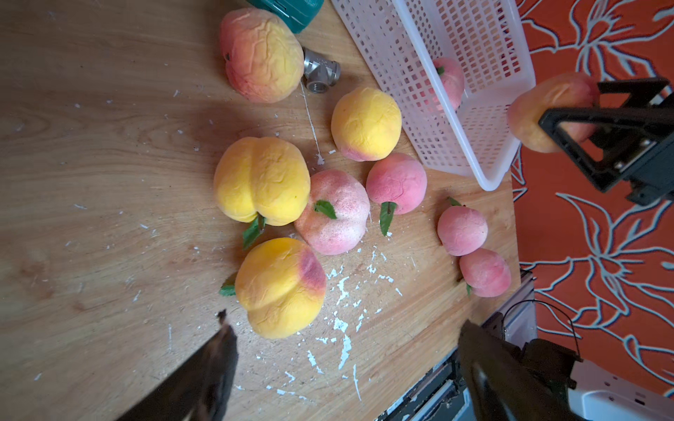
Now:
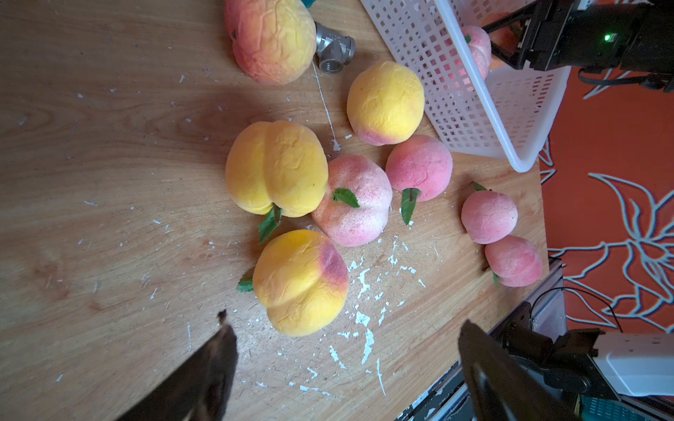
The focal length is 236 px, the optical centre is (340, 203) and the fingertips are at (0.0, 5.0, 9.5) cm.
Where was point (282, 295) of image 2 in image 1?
[262, 299]
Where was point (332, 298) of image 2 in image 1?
[309, 302]
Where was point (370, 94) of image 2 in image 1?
[352, 116]
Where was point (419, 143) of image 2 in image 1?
[397, 161]
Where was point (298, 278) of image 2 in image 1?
[278, 282]
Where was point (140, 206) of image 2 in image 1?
[129, 211]
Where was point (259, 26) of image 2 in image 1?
[251, 52]
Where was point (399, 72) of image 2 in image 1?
[378, 97]
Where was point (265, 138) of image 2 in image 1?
[252, 153]
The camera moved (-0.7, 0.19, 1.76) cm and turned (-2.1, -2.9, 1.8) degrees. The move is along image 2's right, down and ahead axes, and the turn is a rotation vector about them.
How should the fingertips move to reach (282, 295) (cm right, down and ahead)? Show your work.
In image 1: (262, 299)
Lens distortion: small
With the camera's turn undone = (262, 299) rotated by (2.1, 2.9, -1.8) degrees = (279, 290)
Shift in y = 290 - 295 = -5 px, too small to triangulate
Estimated depth ≈ 17.4 cm
Right of the camera ≈ -4.3 cm
Down from the camera ≈ 6.4 cm
From the fingertips = (right, down, depth) - fingertips = (-4.3, 6.4, 17.4) - (0.0, 5.0, 9.5) = (-4.3, 1.4, 7.9) cm
Would closing now pinch that exact spot? no
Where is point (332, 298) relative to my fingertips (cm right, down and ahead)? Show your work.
In image 1: (309, 302)
Lens distortion: small
With the camera's turn undone = (309, 302) rotated by (2.1, 2.9, -1.8) degrees = (324, 292)
Shift in x = 324 - 332 = -8 px, too small to triangulate
Estimated depth ≈ 18.1 cm
Right of the camera ≈ -0.6 cm
Down from the camera ≈ 6.8 cm
From the fingertips = (right, down, depth) - fingertips = (-0.6, 6.8, 18.1) - (0.0, 5.0, 9.5) = (-0.6, 1.8, 8.6) cm
Would closing now pinch that exact spot? no
